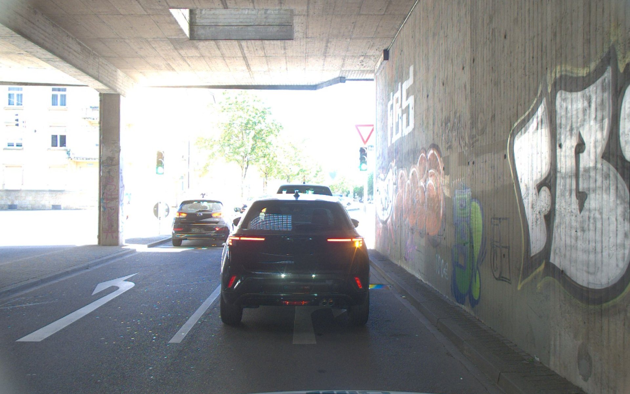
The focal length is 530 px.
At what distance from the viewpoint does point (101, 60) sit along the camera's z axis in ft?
43.2

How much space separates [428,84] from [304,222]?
432 cm

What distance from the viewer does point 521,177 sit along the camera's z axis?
5361 mm

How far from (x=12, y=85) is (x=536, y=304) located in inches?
664

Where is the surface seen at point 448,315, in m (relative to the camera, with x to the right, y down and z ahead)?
(1.62, 1.46, 6.65)

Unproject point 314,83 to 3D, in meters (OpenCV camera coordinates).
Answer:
(-0.18, -3.30, 16.66)

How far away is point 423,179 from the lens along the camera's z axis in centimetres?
948

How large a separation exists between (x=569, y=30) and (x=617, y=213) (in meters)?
1.57

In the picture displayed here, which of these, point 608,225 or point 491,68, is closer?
point 608,225

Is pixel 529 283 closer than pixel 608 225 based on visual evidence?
No

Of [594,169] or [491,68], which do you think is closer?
[594,169]

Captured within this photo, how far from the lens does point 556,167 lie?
4591mm

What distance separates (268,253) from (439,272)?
3.64 metres

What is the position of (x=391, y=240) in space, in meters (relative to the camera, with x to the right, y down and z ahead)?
(1.69, 1.05, 12.59)

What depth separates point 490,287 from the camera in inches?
240

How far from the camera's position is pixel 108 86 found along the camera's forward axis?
13.7m

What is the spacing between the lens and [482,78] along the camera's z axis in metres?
6.37

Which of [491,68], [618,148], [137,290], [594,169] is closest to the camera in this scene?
[618,148]

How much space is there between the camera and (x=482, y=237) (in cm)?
643

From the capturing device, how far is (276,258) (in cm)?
584

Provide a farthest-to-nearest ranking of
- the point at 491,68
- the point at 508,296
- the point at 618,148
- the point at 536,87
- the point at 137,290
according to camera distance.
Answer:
1. the point at 137,290
2. the point at 491,68
3. the point at 508,296
4. the point at 536,87
5. the point at 618,148

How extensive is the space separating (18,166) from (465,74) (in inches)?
1890

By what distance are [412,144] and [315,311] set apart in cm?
538
